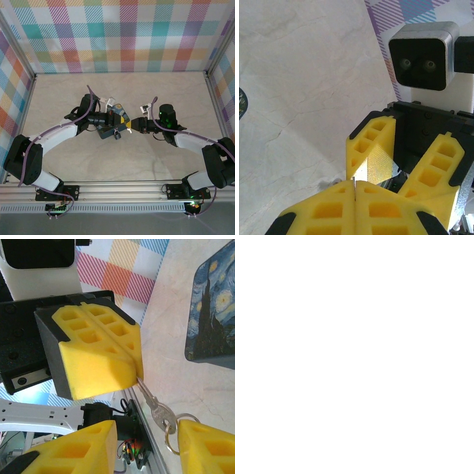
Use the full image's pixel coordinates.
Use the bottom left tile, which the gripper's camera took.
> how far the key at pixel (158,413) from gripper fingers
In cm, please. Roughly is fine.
1
